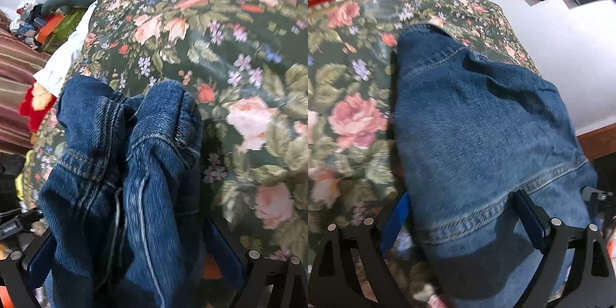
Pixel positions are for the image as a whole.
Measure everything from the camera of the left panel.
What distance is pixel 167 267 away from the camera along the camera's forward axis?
66 mm

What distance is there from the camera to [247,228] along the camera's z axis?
10.6 centimetres

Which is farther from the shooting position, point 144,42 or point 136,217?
point 144,42

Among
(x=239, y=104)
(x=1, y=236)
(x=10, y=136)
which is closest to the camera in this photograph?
(x=239, y=104)

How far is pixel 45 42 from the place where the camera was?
3.369ft

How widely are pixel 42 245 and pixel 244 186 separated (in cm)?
14.2

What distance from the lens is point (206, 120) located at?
13.6cm

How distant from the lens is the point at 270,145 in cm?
10.0

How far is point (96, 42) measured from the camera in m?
0.372

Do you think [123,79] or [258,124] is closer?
[258,124]

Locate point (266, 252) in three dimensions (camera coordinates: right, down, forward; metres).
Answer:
(0.088, 0.069, 0.089)

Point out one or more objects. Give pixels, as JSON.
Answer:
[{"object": "dark blue denim garment", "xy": [122, 177]}]

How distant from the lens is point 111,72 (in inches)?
9.96

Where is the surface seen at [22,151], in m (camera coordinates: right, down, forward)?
(-1.378, -0.068, 1.390)

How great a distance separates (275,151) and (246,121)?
1.22 inches

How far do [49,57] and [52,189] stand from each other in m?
1.856

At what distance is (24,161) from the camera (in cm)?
105.3

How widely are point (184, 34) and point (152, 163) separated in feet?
0.471
